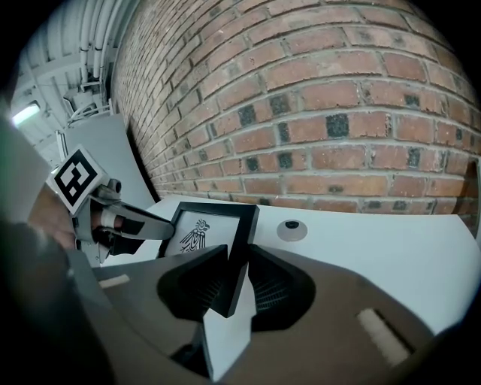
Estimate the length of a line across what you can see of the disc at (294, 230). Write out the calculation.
Physical size ≈ 5.9 cm
Opposite edges: (276, 230), (307, 230)
Size in the image = 307 - 276 = 31 px
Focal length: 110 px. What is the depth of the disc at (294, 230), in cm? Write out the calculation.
Distance = focal length · physical size / size in the image = 110 · 5.9 / 31 = 20.9 cm
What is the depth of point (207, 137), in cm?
32.1
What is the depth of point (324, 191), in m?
0.22
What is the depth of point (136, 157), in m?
0.91
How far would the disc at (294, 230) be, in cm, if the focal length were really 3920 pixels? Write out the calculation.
Distance = focal length · physical size / size in the image = 3920 · 5.9 / 31 = 746.1 cm
